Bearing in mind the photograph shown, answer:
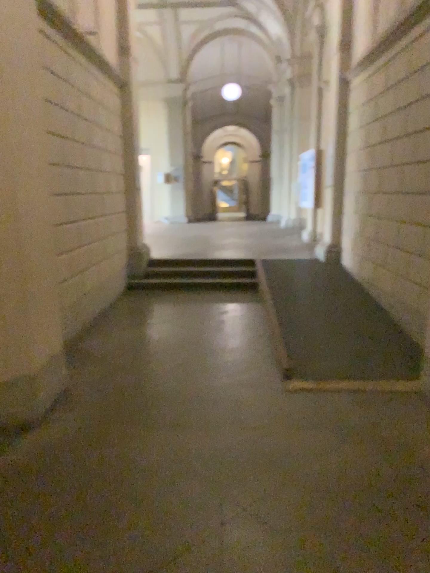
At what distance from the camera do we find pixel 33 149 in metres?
3.28

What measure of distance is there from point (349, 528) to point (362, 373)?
1.85m

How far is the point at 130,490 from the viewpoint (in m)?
2.39

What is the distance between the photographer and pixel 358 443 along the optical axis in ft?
9.25

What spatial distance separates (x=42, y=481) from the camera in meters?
2.46

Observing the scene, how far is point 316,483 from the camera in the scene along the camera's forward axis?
244cm

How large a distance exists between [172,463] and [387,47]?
180 inches

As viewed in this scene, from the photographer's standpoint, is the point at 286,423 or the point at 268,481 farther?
the point at 286,423

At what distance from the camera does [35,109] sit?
336 cm

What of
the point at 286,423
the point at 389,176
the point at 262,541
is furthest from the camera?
the point at 389,176

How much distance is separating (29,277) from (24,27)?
62.8 inches

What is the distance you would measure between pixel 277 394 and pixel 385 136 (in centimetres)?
302

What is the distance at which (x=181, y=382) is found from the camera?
375cm

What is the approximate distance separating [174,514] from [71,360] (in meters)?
2.36

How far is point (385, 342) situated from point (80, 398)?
109 inches

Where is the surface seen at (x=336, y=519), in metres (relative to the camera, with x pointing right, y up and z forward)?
(0.56, -1.11, 2.17)

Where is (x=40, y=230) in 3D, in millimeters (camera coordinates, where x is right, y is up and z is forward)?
(-1216, 348, 3279)

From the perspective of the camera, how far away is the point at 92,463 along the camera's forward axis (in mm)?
2631

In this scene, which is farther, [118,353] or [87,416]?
[118,353]

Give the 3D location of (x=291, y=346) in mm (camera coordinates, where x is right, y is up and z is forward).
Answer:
(723, -626, 4395)

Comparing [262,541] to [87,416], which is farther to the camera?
[87,416]

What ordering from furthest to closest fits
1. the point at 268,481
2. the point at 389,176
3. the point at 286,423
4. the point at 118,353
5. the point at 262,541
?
1. the point at 389,176
2. the point at 118,353
3. the point at 286,423
4. the point at 268,481
5. the point at 262,541

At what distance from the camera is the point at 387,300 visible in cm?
490
